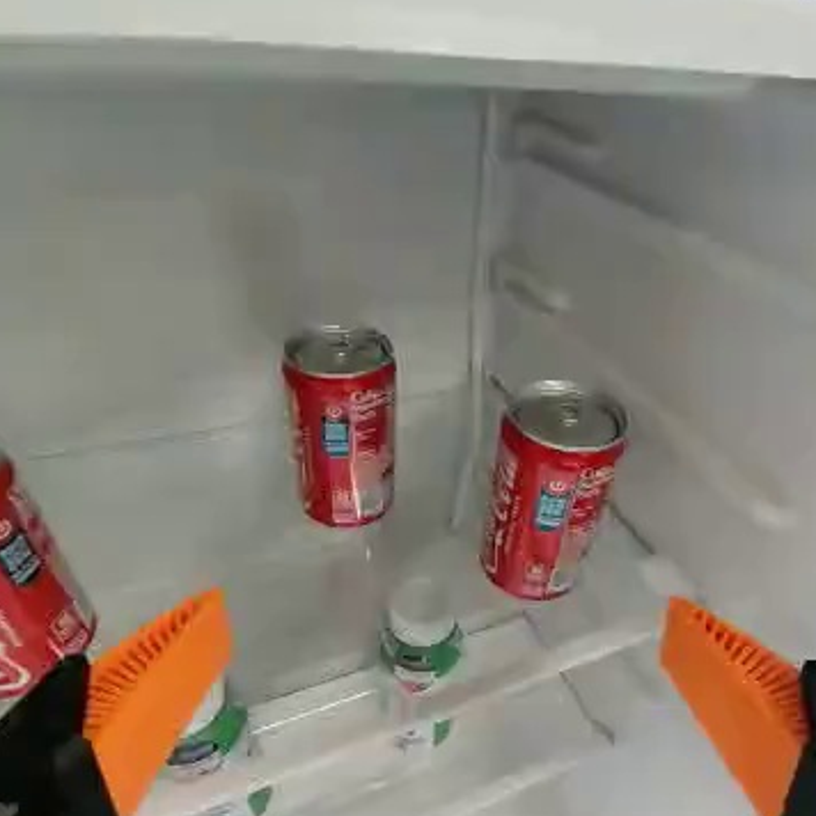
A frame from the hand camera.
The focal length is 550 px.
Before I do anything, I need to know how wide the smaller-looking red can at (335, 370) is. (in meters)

The real width of the smaller-looking red can at (335, 370) is roughly 0.051 meters.

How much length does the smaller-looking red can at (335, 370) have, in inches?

Physically, the smaller-looking red can at (335, 370) is about 4.3 inches in length.

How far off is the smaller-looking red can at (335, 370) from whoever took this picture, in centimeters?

Along the camera's viewing axis, the smaller-looking red can at (335, 370) is 26.1 centimeters out.

